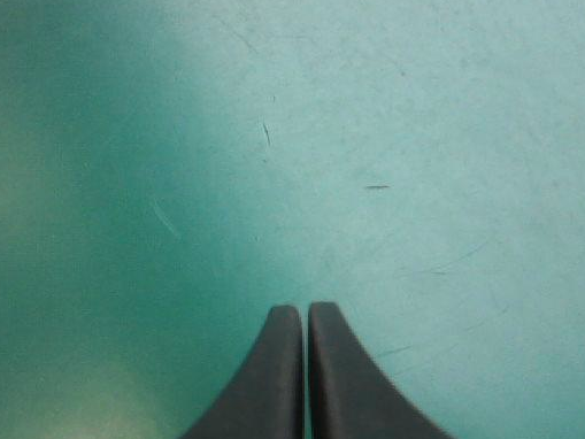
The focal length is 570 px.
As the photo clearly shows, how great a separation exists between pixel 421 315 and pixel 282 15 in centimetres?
14.2

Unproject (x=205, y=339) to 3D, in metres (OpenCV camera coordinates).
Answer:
(-0.033, 0.045, 0.216)

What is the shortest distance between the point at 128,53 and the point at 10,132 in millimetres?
60

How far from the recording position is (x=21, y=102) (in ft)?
0.806

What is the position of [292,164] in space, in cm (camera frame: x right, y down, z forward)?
(0.0, -2.2, 23.2)

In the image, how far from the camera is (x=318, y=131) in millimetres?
235

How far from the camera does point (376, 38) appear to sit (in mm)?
244

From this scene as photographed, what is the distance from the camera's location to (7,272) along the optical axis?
0.743 ft

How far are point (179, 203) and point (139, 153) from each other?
0.029m

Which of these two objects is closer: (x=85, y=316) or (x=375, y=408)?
(x=375, y=408)

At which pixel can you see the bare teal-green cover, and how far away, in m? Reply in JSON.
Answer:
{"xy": [453, 122], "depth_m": 0.233}

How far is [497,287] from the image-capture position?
215 mm

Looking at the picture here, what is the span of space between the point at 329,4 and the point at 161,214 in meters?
0.118

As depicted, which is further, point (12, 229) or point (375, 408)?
point (12, 229)

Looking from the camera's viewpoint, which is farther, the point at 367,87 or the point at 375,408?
the point at 367,87

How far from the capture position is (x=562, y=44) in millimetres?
239

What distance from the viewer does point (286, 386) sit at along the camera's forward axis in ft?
0.280

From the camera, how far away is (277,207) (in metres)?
0.227
